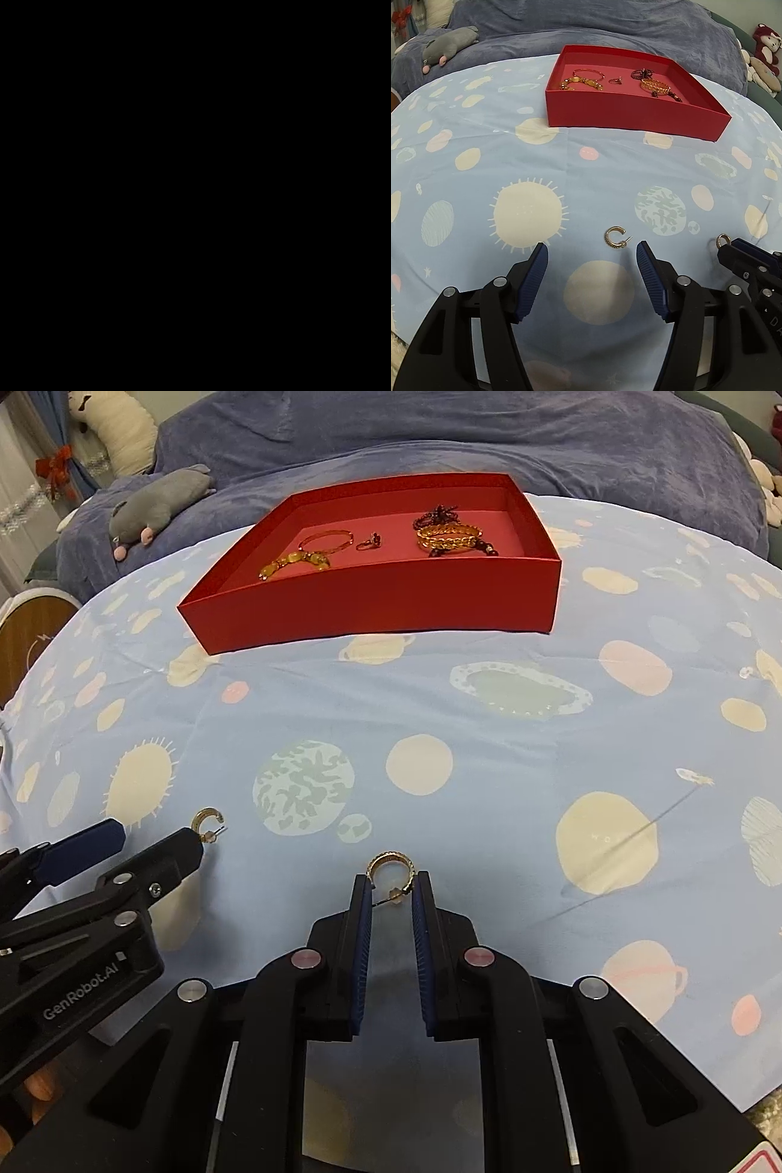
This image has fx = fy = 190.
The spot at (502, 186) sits 6.3 in from the camera.
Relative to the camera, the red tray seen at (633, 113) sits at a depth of 7.5 in.
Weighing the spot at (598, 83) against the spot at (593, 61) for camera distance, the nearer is the spot at (598, 83).
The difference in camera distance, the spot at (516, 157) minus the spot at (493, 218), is 1.4 in.
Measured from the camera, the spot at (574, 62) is 12.7 in away.
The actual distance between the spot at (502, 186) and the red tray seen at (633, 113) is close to 6.2 in.
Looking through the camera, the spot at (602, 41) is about 26.0 in away.
